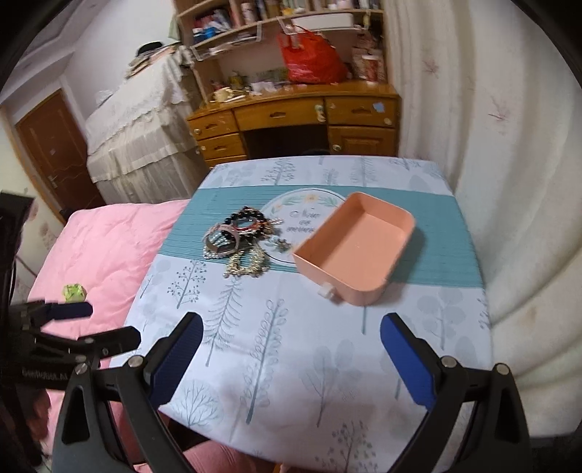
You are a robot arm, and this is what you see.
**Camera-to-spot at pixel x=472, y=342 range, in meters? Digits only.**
0.223

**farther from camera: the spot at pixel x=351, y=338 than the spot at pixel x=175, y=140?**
Nope.

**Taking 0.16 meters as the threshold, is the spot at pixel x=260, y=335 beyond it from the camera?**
Yep.

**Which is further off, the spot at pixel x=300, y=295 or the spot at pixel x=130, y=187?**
spot at pixel x=130, y=187

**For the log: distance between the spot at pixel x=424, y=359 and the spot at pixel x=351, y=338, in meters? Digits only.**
0.221

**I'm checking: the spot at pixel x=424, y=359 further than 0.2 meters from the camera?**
Nope.

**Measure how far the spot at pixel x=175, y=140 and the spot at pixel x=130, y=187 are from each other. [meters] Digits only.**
0.763

